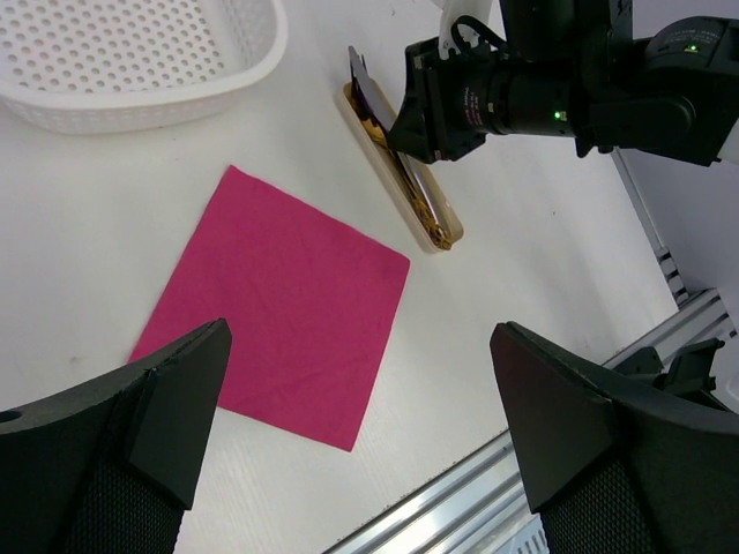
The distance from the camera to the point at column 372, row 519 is 16 in.
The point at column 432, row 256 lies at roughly 19 in from the camera.
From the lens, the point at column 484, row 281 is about 20 in away.
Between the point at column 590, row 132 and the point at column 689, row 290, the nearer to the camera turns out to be the point at column 590, row 132.
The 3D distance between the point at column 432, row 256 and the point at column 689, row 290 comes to 20 in.
